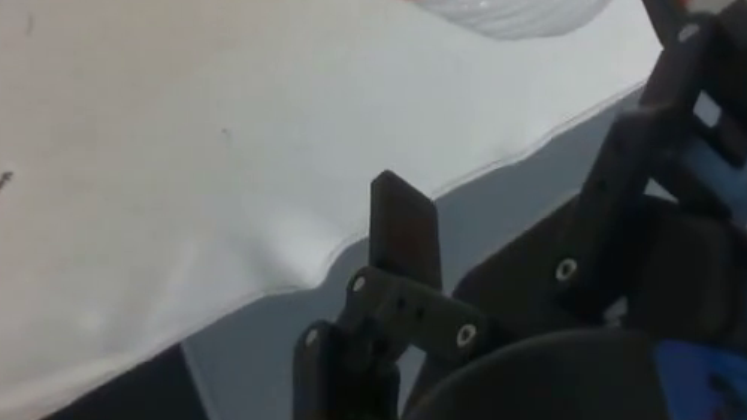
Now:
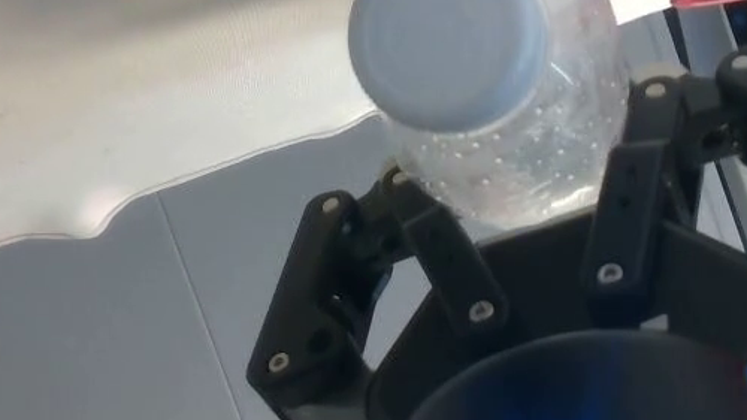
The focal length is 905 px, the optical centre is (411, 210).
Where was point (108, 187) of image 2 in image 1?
[291, 215]
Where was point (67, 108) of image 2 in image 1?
[98, 28]
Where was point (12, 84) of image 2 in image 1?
out of view
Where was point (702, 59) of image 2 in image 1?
out of view
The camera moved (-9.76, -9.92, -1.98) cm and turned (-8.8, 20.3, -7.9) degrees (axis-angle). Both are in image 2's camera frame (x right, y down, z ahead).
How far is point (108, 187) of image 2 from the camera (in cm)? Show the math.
Same point in image 1: (291, 215)
Lens distortion: small
With the camera's turn undone = (291, 215) rotated by (8.8, -20.3, 7.9) degrees = (-60, 23)
Shift in x = -60 - 108 = -168 px
Pixels from centre = -60 - 411 = -471 px
Depth = (focal length × move right - pixels from centre × move ahead) / shift = (905 × (-9.76) - (-471) × (-1.98)) / (-168) = (-8832.8 - 932.58) / (-168) = -9765.38 / (-168) = 58.1 cm
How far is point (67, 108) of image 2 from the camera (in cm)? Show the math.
Same point in image 1: (98, 28)
Lens distortion: small
With the camera's turn undone = (98, 28) rotated by (8.8, -20.3, 7.9) degrees = (-313, -264)
Shift in x = -313 - 67 = -380 px
Pixels from centre = -313 - 411 = -724 px
Depth = (focal length × move right - pixels from centre × move ahead) / shift = (905 × (-9.76) - (-724) × (-1.98)) / (-380) = (-8832.8 - 1433.52) / (-380) = -10266.32 / (-380) = 27.0 cm
